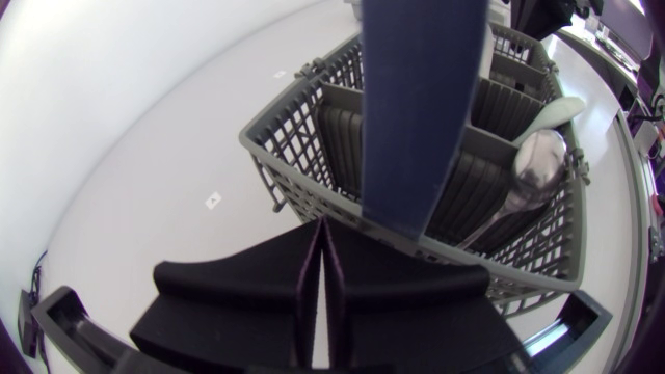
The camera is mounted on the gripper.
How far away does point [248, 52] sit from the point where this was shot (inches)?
That's 18.0 inches.
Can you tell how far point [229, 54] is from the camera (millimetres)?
It's about 480 millimetres away.
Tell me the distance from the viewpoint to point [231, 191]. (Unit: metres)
Its depth is about 0.234 metres.
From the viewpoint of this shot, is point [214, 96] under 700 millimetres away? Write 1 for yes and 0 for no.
1
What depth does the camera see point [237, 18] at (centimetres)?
Its depth is about 49.2 centimetres.
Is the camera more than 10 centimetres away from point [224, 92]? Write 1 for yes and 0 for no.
1
